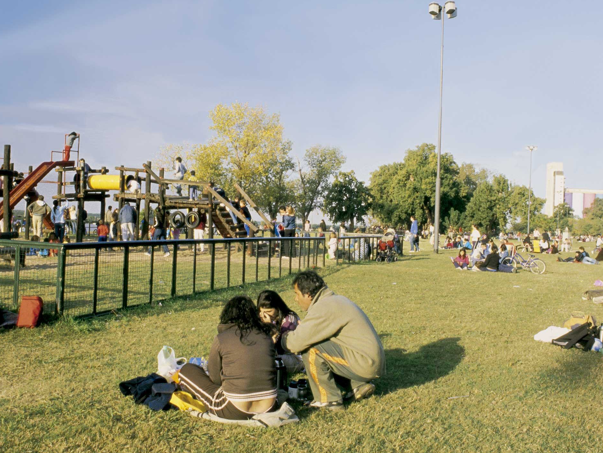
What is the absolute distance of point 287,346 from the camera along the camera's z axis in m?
5.73

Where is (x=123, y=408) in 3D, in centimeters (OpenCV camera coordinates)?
(-159, 162, 514)

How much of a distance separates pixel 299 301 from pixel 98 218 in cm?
2822

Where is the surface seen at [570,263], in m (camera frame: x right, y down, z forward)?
(13.27, 1.80, 28.92)

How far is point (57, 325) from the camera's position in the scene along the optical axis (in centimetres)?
852

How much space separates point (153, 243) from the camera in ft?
34.4

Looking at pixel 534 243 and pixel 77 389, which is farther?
pixel 534 243

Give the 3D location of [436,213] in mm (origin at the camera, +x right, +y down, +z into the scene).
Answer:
(7045, -688, 30232)

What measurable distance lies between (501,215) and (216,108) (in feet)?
136

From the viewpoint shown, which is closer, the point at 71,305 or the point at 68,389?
the point at 68,389

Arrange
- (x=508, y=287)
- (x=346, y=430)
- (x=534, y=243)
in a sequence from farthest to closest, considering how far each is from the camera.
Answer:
1. (x=534, y=243)
2. (x=508, y=287)
3. (x=346, y=430)

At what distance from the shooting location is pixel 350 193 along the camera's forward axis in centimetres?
6682

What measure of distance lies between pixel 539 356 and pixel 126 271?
21.7 feet

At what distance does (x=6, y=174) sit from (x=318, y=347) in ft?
41.4

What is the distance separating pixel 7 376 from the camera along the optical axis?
6067 mm

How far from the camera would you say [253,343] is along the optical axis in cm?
507

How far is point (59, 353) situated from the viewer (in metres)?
7.15

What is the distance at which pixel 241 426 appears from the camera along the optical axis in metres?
4.92

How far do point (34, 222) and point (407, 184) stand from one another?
52.7 metres

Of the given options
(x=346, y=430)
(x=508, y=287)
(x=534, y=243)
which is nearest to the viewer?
(x=346, y=430)

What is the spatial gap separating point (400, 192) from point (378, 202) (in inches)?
113

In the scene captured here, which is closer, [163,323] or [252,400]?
[252,400]

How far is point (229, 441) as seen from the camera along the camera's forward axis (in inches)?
180
